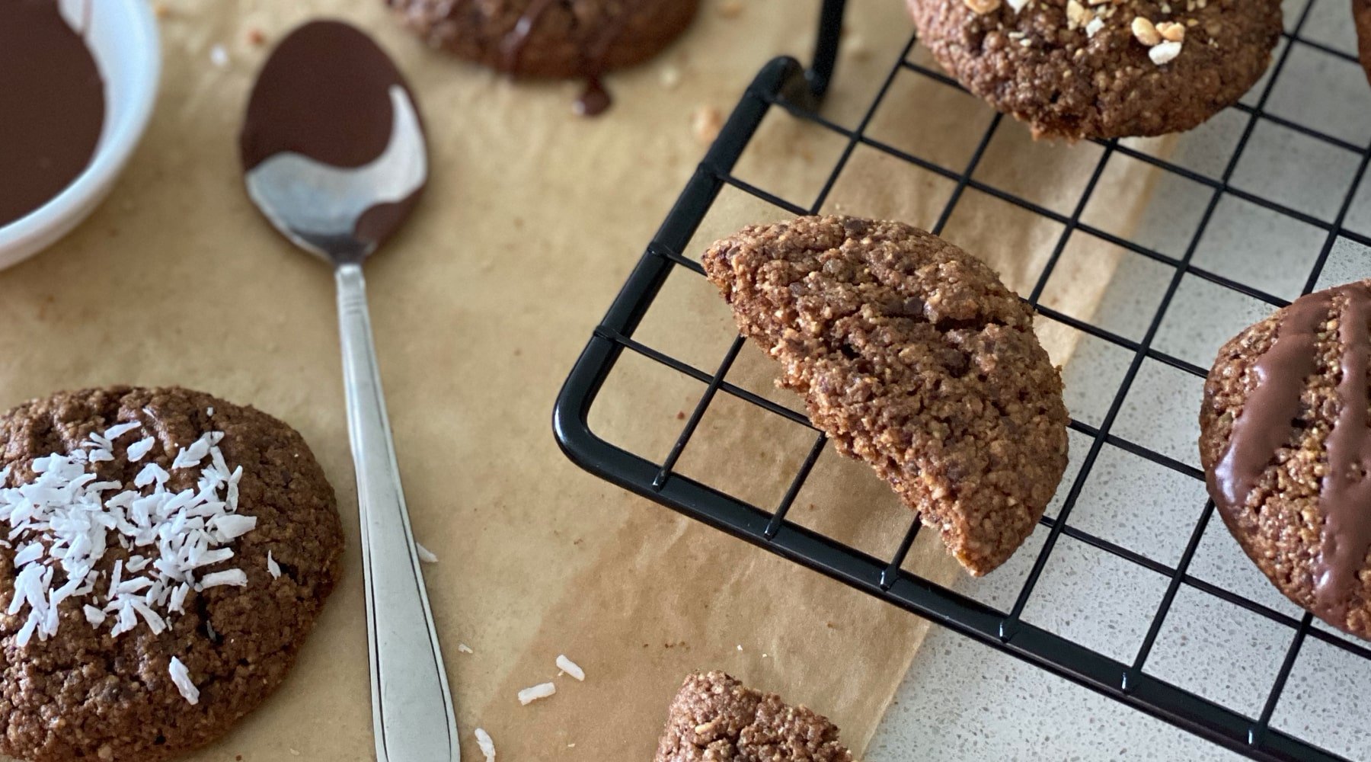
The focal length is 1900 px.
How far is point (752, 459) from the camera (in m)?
0.367
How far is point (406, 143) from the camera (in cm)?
41.5
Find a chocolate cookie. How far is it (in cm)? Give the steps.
Pixel: (909, 367)
Endpoints: (764, 225), (1046, 504)
Size in pixels = √((1046 - 764)² + (504 - 225)²) = 397 px
Real size ≈ 6.5 cm
Depth = focal length × real size / size in pixels = 1900 × 6.5 / 397 = 31.1 cm
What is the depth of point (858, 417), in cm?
30.8
